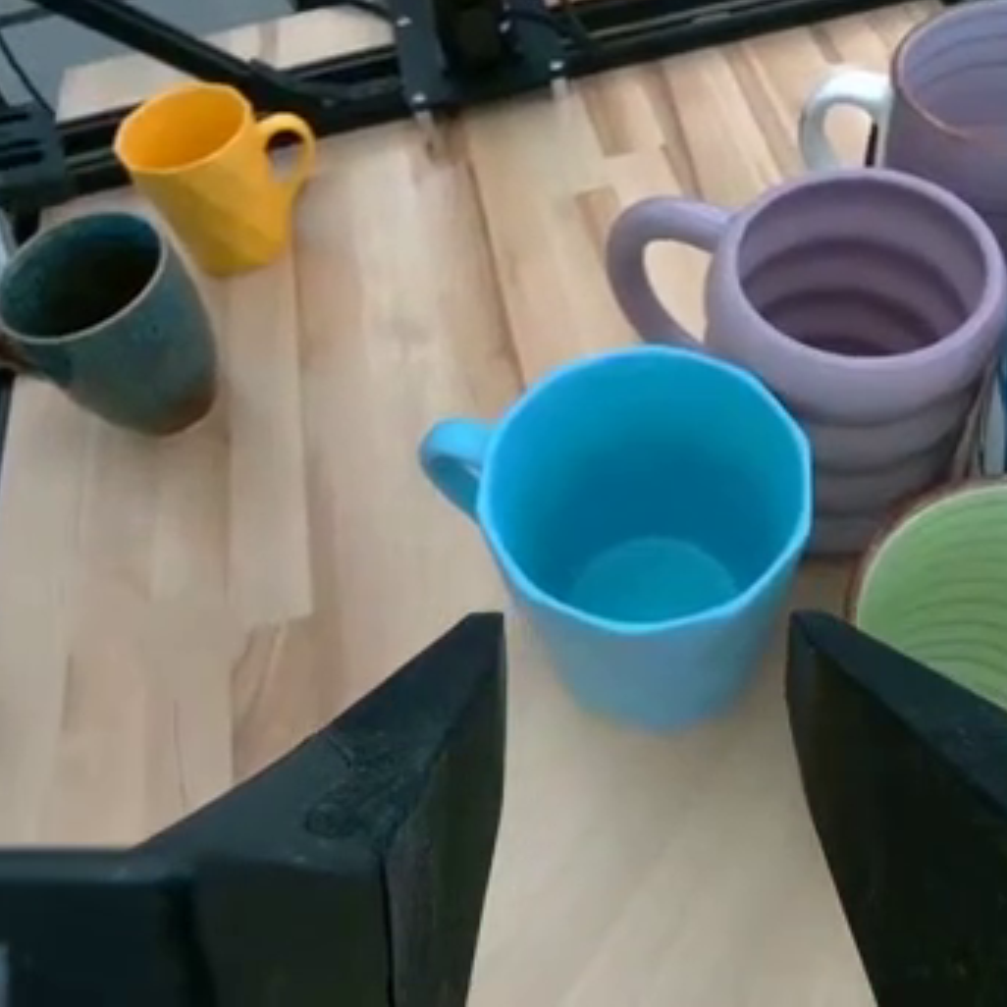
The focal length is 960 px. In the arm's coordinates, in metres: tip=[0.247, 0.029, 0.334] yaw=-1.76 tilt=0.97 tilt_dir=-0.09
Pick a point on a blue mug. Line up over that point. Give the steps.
Blue mug: at (649, 549)
Where the gripper would land: (697, 948)
Error right in the picture: about -0.007 m
Error up in the picture: about 0.124 m
Picture right, in the arm's axes = (cos(yaw), sin(yaw)) = (cos(-1.76), sin(-1.76)) = (-0.188, -0.982)
Picture up, in the arm's axes = (-sin(yaw), cos(yaw)) = (0.982, -0.188)
Move = error right * picture right + error up * picture up = -0.007 * (-0.188, -0.982) + 0.124 * (0.982, -0.188) = (0.123, -0.016) m
New position = tip + move = (0.247, 0.029) + (0.123, -0.016) = (0.370, 0.013) m
Length of the move = sqrt(0.123^2 + (-0.016)^2) = 0.124 m
Lined up already (within 0.02 m)? 0.124 >= 0.02, so no
